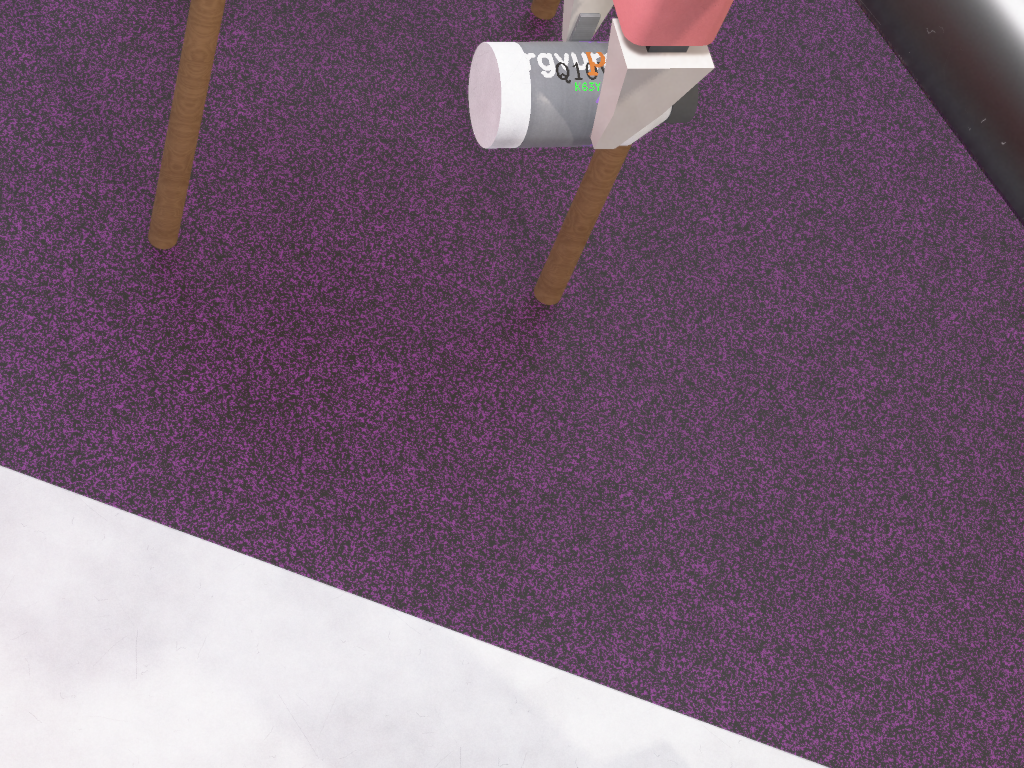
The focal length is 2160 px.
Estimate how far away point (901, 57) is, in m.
0.781
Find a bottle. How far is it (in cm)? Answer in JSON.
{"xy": [546, 94], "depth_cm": 104.0}
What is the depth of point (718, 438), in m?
2.099
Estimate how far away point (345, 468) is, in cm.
197.7
